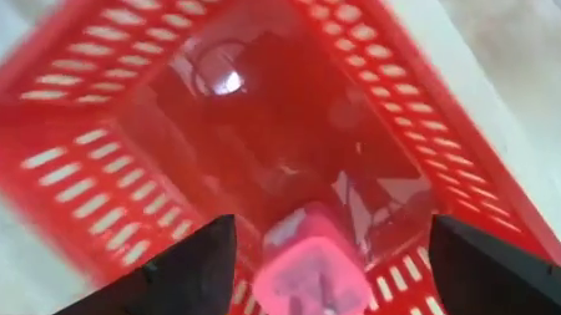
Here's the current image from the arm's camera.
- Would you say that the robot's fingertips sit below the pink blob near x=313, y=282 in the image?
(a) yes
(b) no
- b
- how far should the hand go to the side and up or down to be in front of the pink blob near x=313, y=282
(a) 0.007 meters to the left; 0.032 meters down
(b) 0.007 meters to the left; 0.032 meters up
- a
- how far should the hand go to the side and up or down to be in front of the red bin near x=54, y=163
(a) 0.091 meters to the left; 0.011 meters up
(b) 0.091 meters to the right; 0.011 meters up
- a
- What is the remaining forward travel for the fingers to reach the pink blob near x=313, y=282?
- 0.023 meters
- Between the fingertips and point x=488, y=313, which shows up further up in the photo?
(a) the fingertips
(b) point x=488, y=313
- a
